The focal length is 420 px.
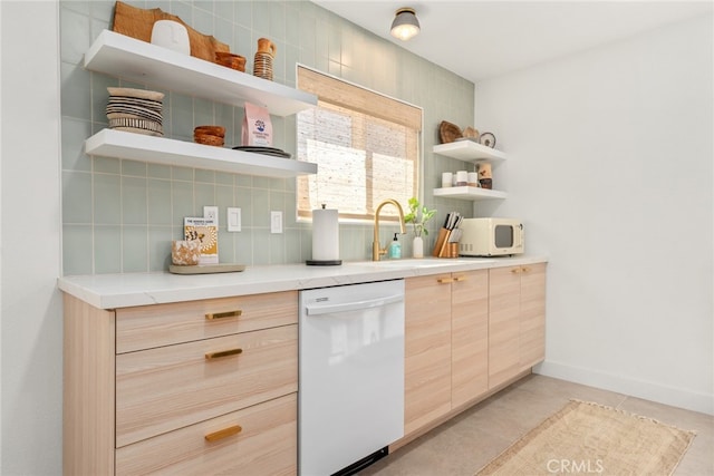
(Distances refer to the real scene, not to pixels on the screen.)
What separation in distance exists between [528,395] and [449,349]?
95cm

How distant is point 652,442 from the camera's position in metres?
2.15

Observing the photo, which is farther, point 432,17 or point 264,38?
point 432,17

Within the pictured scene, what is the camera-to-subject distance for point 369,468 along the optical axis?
191cm

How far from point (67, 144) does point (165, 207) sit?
0.42 metres

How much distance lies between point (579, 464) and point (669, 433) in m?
0.71

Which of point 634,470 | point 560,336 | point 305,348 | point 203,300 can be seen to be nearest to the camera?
point 203,300

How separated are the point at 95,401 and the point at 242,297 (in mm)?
502

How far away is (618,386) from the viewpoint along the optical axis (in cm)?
283

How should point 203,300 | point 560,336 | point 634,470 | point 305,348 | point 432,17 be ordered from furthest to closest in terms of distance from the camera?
point 560,336, point 432,17, point 634,470, point 305,348, point 203,300

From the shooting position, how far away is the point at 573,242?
10.0ft

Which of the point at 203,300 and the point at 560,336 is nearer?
the point at 203,300

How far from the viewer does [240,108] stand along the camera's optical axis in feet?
6.70

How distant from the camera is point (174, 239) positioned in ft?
5.98

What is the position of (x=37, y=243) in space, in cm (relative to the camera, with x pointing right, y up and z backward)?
(-115, -2, -150)

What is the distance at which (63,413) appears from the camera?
5.10 ft

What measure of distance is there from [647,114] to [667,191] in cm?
52

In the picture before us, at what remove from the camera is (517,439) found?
217 cm

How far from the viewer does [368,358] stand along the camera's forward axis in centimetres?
179

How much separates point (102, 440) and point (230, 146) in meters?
1.32

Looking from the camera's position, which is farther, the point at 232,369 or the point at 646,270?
the point at 646,270

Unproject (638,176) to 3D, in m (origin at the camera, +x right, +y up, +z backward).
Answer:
(1.86, 0.41, -2.76)

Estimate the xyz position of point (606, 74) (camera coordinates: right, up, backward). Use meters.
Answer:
(1.74, 1.14, -2.91)
